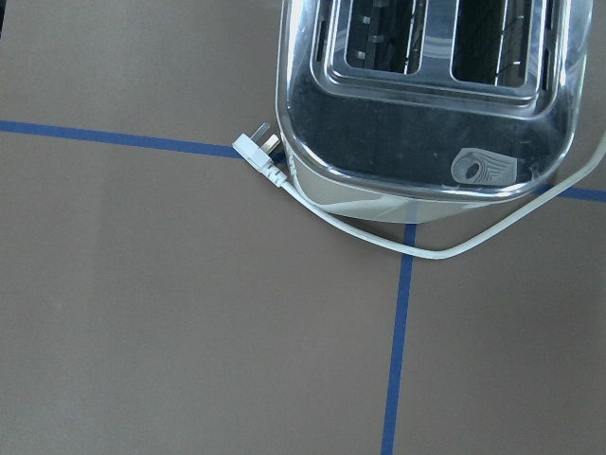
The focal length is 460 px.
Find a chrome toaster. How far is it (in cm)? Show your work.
Pixel: (426, 85)
Opposite edges: (277, 111), (578, 111)
Apparent size = 578 - 277 = 301 px
Actual size ~ 14.4 cm
Depth = focal length * actual size / apparent size = 460 * 14.4 / 301 = 22.0 cm
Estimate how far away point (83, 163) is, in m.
0.40
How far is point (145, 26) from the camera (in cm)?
41.3
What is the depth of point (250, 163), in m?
0.38
